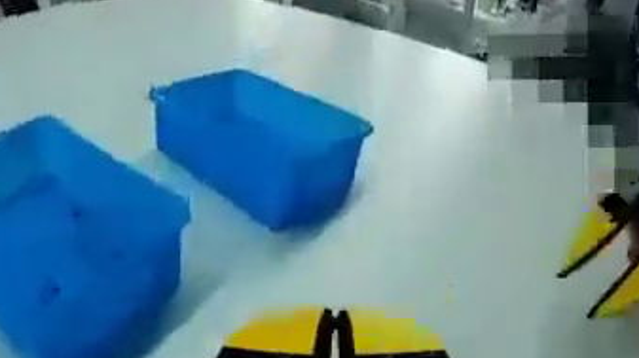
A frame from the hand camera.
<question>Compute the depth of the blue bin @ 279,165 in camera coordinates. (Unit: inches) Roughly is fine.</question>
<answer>It's about 10 inches away.</answer>
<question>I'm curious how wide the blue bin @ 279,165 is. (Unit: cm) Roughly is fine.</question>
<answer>Just about 18 centimetres.</answer>
